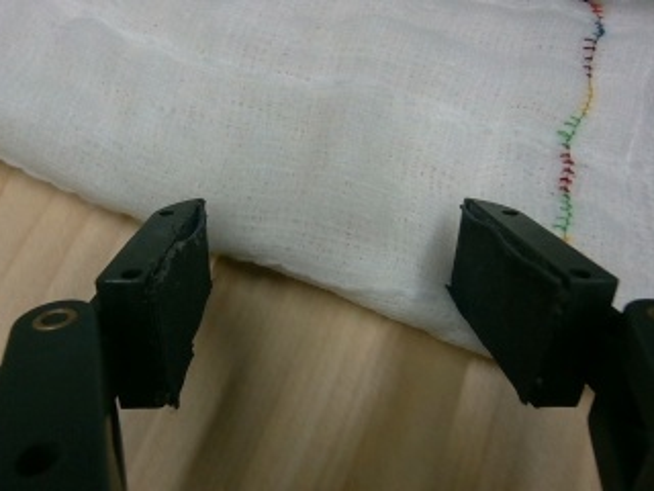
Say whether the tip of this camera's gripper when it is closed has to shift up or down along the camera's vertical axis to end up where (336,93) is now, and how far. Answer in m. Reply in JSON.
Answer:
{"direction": "up", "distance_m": 0.037}

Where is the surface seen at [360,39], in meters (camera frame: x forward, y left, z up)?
(0.128, -0.010, 0.059)

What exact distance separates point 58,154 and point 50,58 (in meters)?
0.030

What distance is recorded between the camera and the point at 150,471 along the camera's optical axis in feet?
0.292

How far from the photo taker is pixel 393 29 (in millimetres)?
130

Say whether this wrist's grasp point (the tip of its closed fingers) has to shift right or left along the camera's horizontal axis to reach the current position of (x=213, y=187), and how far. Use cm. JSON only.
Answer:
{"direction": "left", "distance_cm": 2.6}

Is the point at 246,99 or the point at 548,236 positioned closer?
the point at 548,236

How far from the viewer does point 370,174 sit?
0.113 metres

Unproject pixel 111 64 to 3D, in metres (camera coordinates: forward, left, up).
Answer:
(0.118, 0.059, 0.050)

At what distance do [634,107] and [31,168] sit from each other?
6.53 inches

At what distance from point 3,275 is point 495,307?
0.357 feet

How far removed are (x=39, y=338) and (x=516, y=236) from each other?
75 mm

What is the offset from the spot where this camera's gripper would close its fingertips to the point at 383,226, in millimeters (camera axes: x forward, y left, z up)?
(2, -15, 0)

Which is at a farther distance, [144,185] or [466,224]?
[144,185]

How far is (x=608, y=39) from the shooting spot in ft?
0.456

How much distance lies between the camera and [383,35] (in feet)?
0.422

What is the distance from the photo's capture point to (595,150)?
124 millimetres

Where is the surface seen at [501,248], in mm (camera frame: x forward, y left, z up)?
(79, -30, -1)

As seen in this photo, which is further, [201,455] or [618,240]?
[618,240]

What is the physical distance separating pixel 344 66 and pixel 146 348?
94 millimetres

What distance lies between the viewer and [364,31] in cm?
12.9

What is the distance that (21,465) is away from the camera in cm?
4.5

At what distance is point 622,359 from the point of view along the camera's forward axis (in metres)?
0.063

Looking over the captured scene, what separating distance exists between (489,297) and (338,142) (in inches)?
2.23

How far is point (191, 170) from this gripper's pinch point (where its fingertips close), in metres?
0.036
